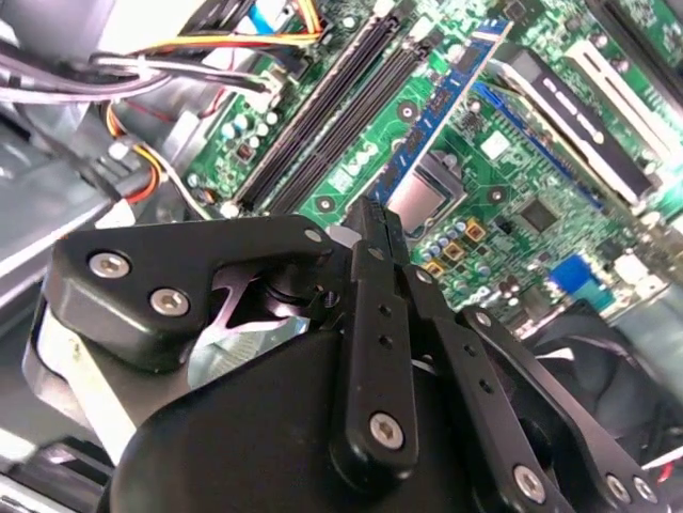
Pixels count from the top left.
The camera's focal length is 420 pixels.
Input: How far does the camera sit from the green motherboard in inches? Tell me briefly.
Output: The green motherboard sits about 7.7 inches away.
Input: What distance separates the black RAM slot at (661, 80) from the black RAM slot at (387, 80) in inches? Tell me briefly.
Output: Straight line: 5.6 inches.
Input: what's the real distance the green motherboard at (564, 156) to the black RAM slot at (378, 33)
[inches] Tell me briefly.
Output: I'd say 4.4 inches.
